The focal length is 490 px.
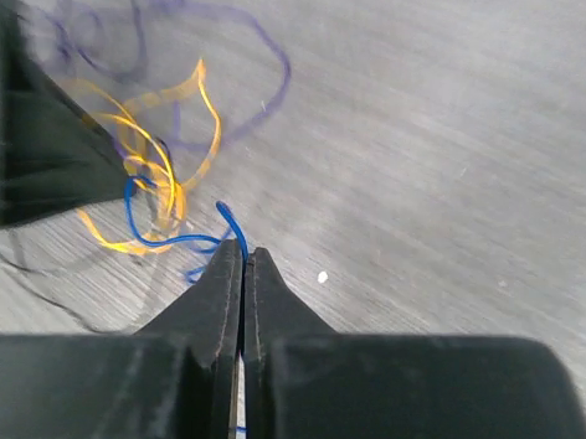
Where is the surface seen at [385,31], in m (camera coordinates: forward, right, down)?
(0.244, 0.046, -0.095)

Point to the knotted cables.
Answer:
(153, 164)

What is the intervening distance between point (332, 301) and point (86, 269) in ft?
0.50

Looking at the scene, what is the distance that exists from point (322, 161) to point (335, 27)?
7.1 centimetres

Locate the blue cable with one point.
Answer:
(160, 239)

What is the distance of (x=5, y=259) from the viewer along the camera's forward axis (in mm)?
311

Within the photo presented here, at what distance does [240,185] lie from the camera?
0.868 ft

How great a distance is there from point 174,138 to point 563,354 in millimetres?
220

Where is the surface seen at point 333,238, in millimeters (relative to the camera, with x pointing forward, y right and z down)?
(249, 20, 9)

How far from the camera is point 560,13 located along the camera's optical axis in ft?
0.73

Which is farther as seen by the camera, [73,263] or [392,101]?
[73,263]

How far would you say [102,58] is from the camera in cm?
29.4

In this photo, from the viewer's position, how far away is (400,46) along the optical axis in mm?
242

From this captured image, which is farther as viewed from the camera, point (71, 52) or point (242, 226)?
point (71, 52)

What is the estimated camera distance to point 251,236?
0.26 metres

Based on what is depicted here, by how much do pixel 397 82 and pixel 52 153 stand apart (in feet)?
0.55

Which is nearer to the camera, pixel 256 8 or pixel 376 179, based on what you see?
pixel 376 179

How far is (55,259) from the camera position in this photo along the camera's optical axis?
0.30 m

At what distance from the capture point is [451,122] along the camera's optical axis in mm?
235
